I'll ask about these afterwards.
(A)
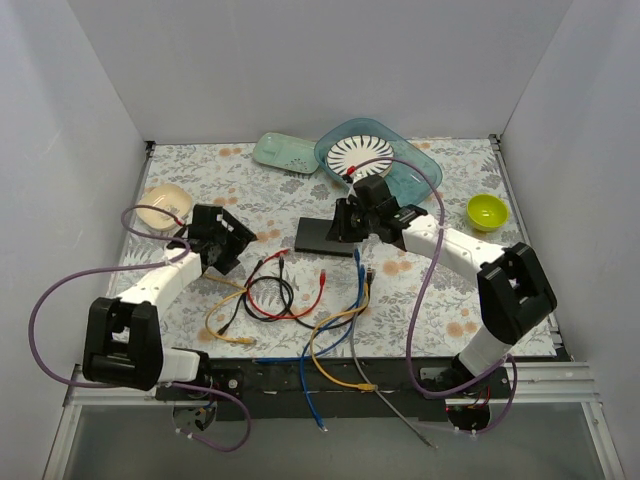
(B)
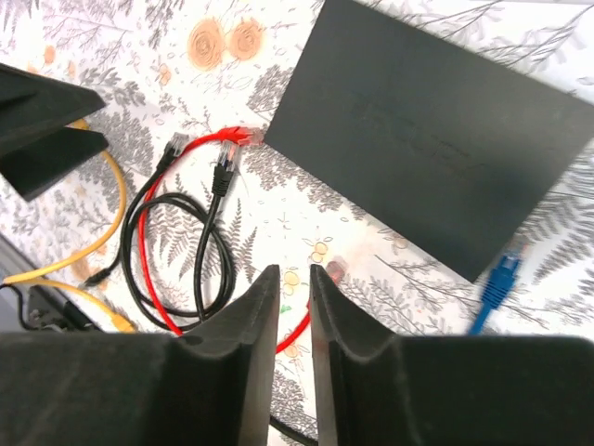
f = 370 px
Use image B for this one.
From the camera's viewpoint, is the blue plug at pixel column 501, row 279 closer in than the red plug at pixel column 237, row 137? Yep.
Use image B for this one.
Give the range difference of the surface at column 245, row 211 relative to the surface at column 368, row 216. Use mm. About 51 mm further away.
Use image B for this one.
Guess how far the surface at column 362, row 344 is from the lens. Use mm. It's about 72 mm away.
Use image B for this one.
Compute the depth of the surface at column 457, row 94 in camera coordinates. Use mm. It's roughly 185 mm from the lens.
